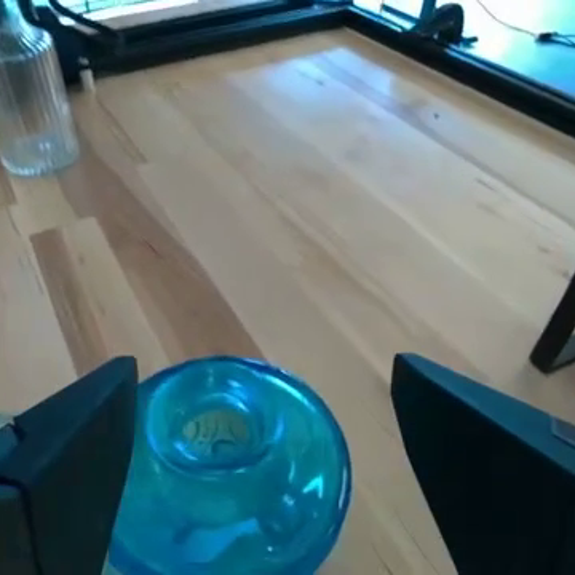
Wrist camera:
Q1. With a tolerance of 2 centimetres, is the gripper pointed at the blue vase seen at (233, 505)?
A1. Nope.

